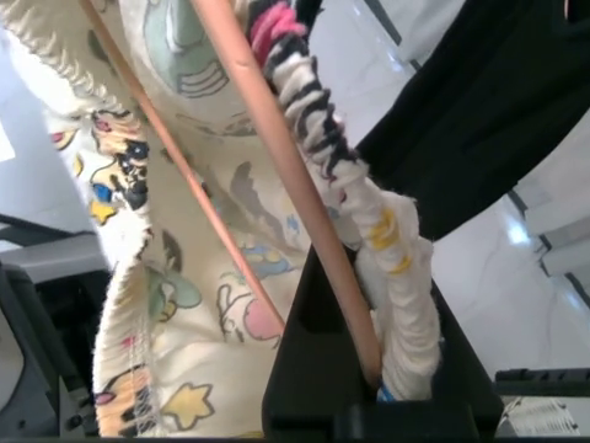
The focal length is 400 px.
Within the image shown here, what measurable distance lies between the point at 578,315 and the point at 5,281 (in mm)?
1561

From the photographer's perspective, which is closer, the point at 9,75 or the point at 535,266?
the point at 9,75

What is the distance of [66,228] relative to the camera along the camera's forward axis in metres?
1.015

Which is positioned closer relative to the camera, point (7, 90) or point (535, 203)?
point (7, 90)

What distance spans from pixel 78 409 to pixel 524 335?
1.264 m

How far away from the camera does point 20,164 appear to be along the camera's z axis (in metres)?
1.048

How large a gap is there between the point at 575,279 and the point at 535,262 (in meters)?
0.159

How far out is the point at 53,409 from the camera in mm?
347

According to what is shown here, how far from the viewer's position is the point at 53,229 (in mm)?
902

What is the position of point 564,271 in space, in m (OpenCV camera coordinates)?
(0.913, 0.169, 1.276)

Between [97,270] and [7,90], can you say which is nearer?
[97,270]

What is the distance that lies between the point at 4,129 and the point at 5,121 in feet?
0.087

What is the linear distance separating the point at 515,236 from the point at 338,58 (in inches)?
35.68

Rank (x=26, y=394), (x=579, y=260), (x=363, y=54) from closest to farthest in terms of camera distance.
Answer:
1. (x=26, y=394)
2. (x=579, y=260)
3. (x=363, y=54)

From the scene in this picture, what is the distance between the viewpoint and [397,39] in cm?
152.8

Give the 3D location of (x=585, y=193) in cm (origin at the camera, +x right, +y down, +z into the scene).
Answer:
(87.8, -8.4, 113.3)

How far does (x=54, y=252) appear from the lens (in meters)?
0.760

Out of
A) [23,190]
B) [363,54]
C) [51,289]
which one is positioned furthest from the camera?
[363,54]

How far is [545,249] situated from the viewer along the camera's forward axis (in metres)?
1.339

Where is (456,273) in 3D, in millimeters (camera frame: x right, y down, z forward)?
(519, 167, 1242)

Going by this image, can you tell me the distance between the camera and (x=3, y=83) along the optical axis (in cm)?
111.5

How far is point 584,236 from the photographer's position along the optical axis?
1.187 m

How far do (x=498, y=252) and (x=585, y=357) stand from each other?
445mm
